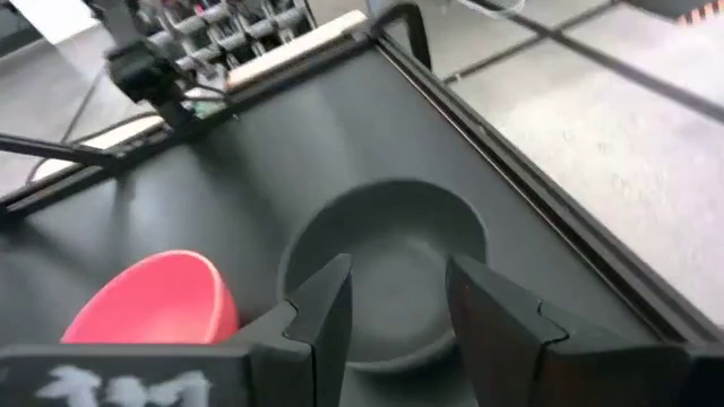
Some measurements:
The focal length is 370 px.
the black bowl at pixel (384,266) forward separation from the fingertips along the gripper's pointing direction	0.179 metres
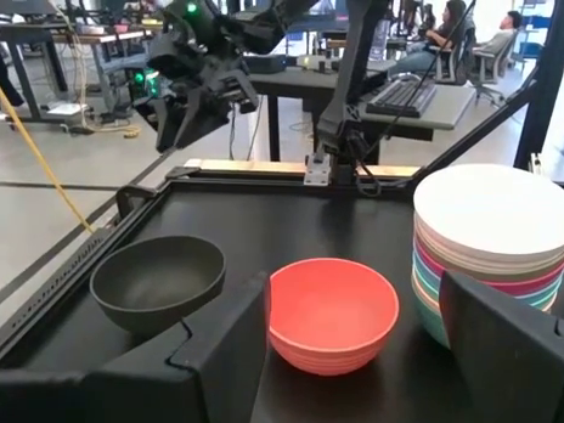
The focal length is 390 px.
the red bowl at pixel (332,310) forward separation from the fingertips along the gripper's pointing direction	0.320 metres
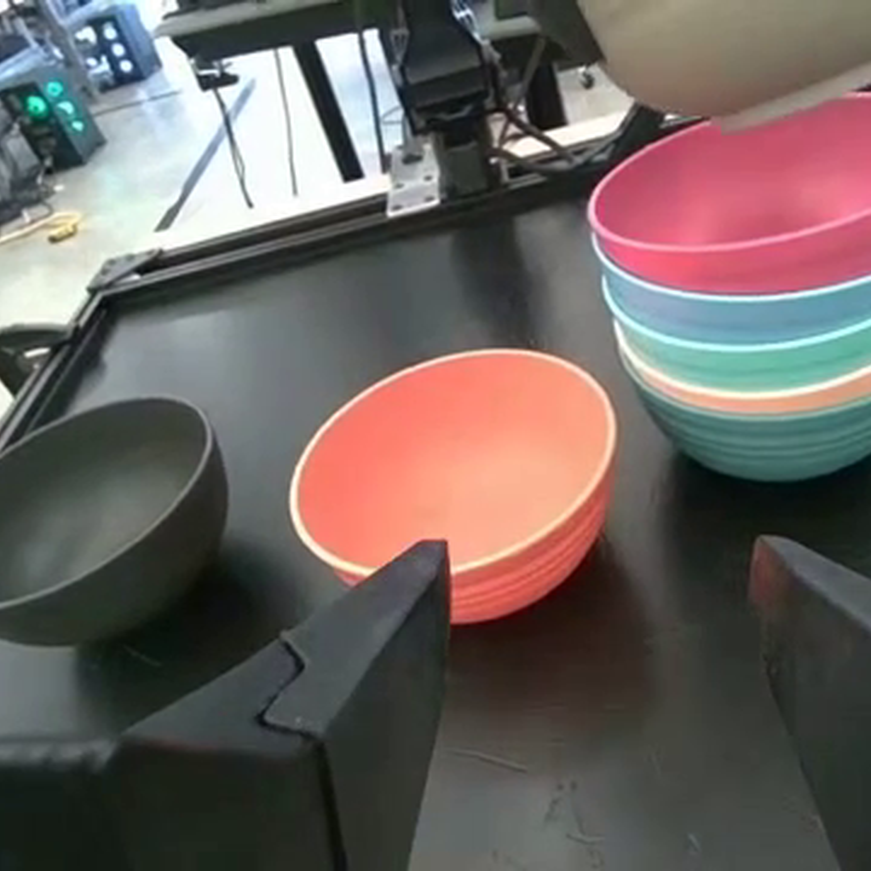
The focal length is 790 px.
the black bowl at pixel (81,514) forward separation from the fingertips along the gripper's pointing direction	0.305 metres
